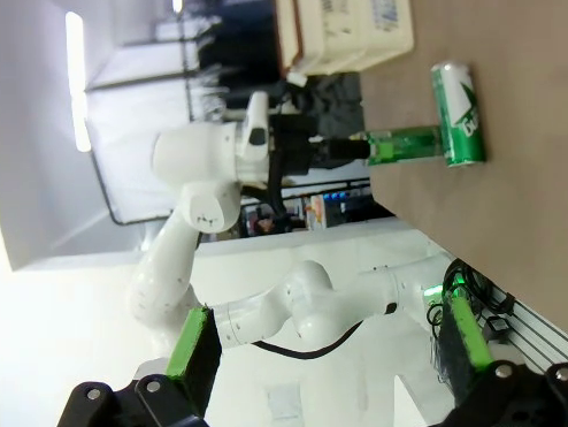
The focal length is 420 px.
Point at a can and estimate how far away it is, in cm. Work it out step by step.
Position in the image: (453, 86)
Opposite edges: (439, 116), (477, 109)
Size in the image = √((477 − 439)² + (116 − 109)²) = 39 px
Real size ≈ 4.8 cm
Depth = focal length × real size / size in the image = 420 × 4.8 / 39 = 51.7 cm
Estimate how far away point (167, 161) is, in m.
0.576
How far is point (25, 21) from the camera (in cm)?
202.7
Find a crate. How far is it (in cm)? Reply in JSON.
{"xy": [343, 10], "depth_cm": 64.7}
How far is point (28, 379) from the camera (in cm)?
156.4
